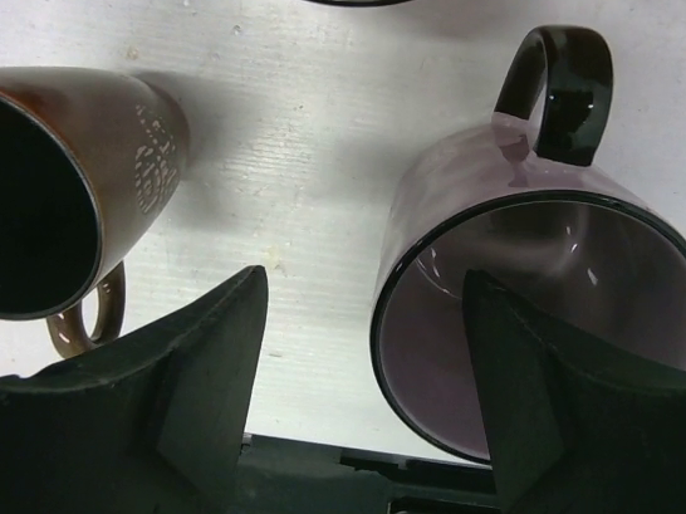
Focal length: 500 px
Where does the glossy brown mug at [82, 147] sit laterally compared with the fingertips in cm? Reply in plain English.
Roughly 6.8 cm to the left for the glossy brown mug at [82, 147].
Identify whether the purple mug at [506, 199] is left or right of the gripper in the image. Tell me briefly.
Going by the photo, right.
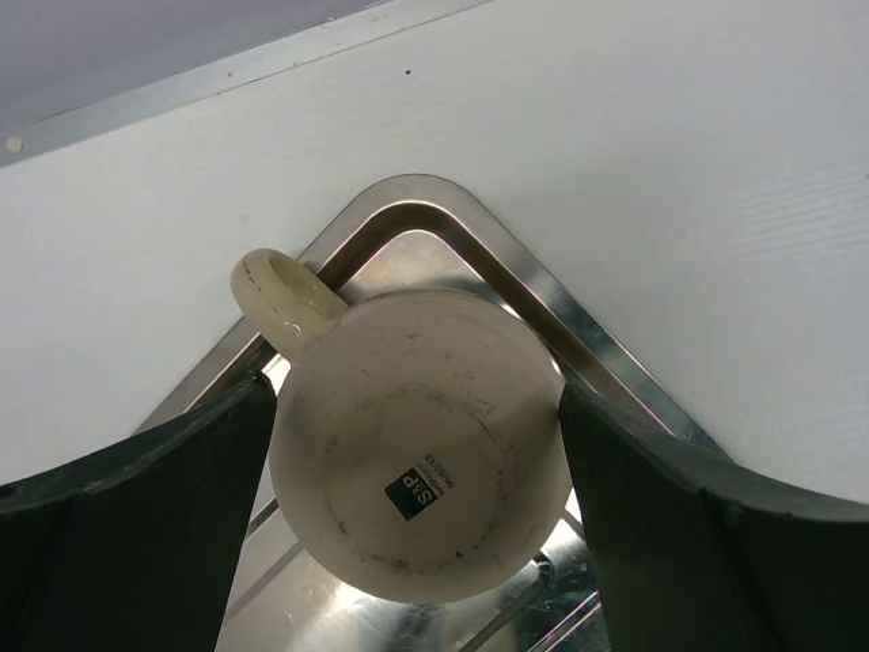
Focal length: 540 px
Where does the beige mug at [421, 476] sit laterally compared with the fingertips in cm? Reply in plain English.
Roughly 0.3 cm to the right for the beige mug at [421, 476].
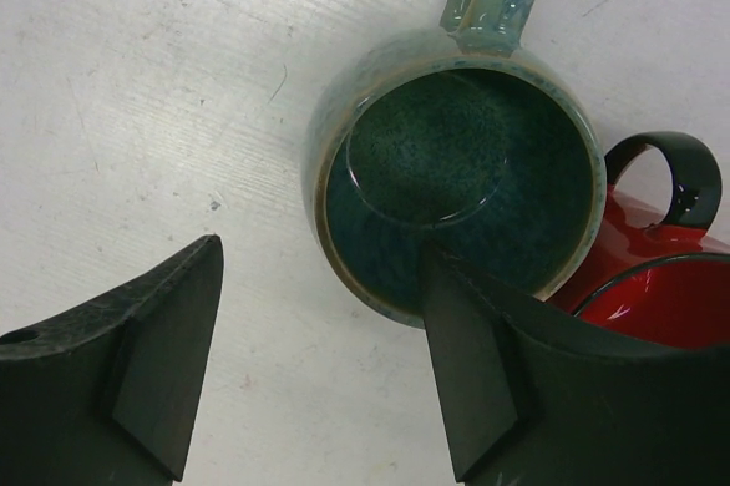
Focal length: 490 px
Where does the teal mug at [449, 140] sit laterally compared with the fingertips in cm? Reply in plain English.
Roughly 5.8 cm to the right for the teal mug at [449, 140].
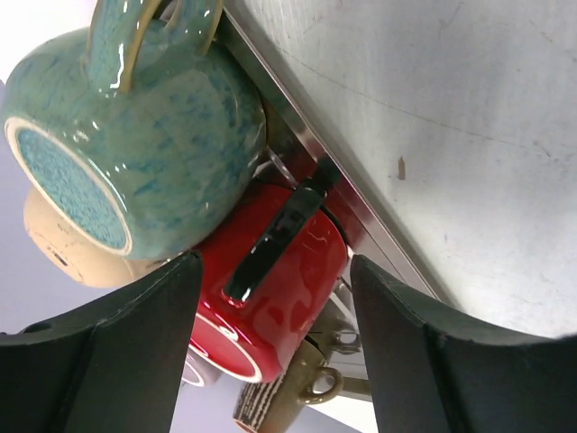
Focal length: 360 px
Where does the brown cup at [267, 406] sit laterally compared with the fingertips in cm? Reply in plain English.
Roughly 1.1 cm to the left for the brown cup at [267, 406].
